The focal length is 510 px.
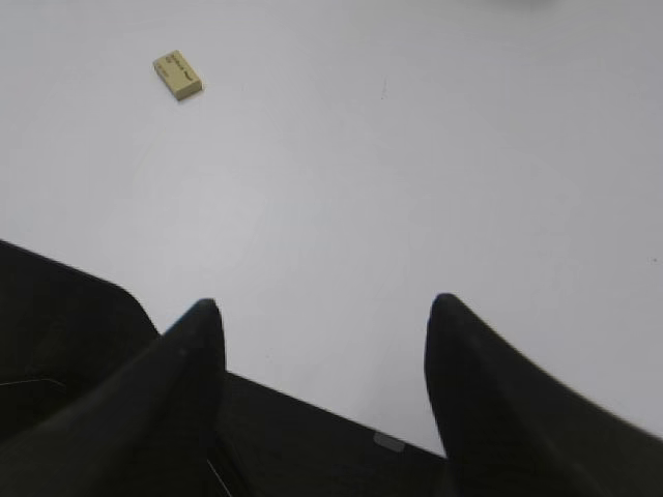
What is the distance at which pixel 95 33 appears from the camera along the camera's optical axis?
1.258 ft

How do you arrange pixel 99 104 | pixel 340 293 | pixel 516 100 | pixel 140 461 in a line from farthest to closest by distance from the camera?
pixel 516 100, pixel 99 104, pixel 340 293, pixel 140 461

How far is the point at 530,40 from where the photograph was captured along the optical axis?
415 millimetres

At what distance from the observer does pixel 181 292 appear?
1.053 feet

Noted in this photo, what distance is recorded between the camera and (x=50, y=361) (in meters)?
0.953

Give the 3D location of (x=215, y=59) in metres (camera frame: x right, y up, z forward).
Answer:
(-0.088, 0.128, 0.384)

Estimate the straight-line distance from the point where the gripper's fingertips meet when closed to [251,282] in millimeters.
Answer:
212

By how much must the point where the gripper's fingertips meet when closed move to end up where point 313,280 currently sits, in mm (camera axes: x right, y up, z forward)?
(-12, -7, 209)

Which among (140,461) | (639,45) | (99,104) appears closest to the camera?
(140,461)

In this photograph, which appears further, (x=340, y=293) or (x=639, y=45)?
(x=639, y=45)

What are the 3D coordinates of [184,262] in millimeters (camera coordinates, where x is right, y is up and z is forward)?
(-96, -21, 328)

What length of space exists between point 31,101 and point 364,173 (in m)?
0.239

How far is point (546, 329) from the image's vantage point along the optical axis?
33.1cm

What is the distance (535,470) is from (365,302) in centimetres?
26.2

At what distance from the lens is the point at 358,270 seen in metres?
0.335

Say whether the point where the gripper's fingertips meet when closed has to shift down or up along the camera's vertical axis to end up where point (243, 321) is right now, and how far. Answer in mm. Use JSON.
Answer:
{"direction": "down", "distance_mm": 32}

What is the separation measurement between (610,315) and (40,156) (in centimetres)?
39.5

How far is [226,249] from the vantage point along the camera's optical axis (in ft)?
1.093

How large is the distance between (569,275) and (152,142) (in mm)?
300

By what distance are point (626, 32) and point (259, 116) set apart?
0.313 m

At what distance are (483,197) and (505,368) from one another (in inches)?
11.39

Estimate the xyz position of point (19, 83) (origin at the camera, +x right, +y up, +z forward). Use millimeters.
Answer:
(-223, 104, 364)

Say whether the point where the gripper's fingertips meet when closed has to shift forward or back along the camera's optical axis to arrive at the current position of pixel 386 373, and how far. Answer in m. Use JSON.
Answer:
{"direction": "forward", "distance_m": 0.192}

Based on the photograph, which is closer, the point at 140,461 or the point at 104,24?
the point at 140,461

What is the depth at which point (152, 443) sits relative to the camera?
0.246ft

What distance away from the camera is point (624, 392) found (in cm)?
32.1

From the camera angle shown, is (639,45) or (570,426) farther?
(639,45)
